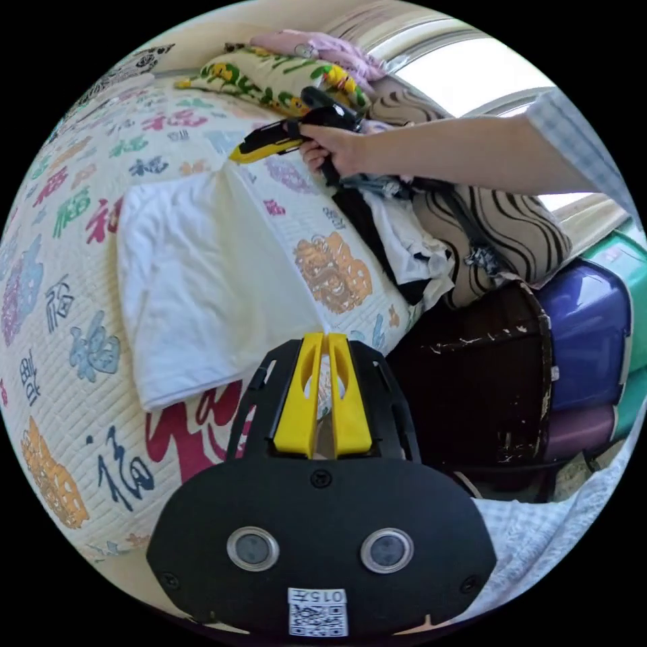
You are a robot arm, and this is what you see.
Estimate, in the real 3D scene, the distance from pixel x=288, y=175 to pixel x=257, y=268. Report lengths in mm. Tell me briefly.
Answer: Straight-line distance, pixel x=288, y=175 to pixel x=257, y=268: 275 mm.
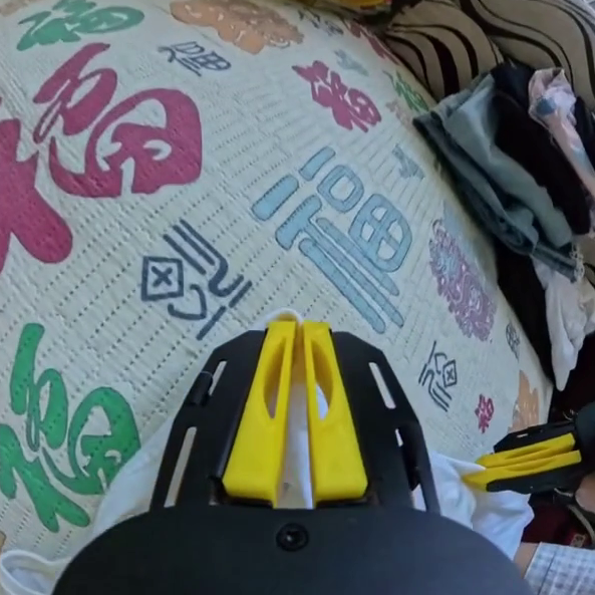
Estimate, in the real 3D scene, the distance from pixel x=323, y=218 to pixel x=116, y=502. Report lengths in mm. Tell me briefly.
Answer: Straight-line distance, pixel x=323, y=218 to pixel x=116, y=502: 214 mm.
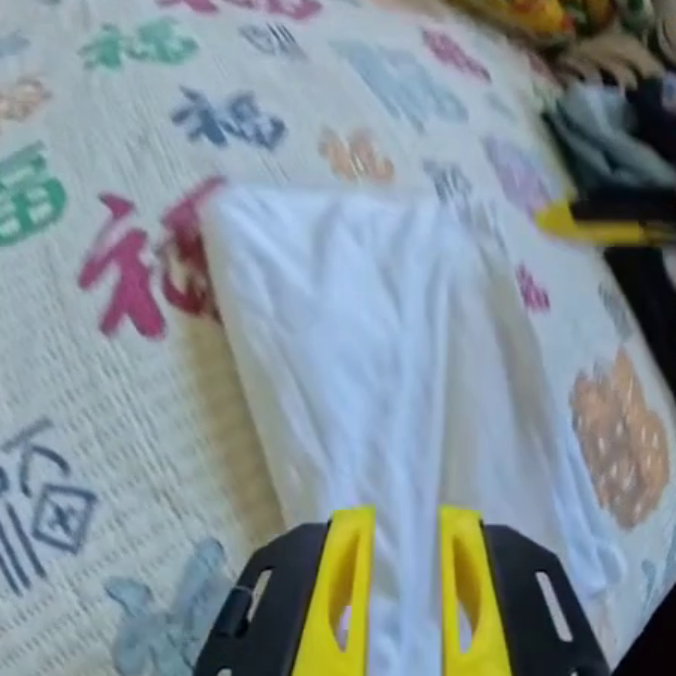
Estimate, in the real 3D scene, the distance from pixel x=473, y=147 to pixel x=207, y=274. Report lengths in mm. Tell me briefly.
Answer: Straight-line distance, pixel x=473, y=147 to pixel x=207, y=274: 290 mm.
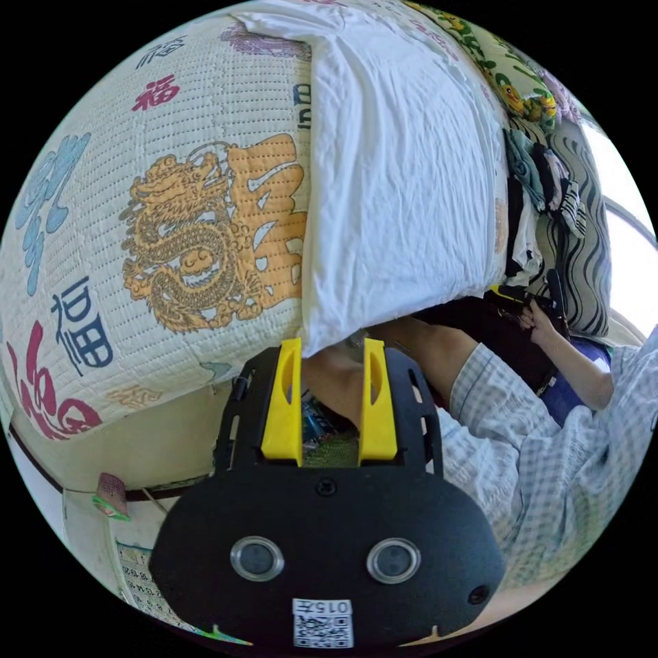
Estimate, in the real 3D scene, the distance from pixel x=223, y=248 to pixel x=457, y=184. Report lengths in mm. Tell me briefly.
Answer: Straight-line distance, pixel x=223, y=248 to pixel x=457, y=184: 319 mm.
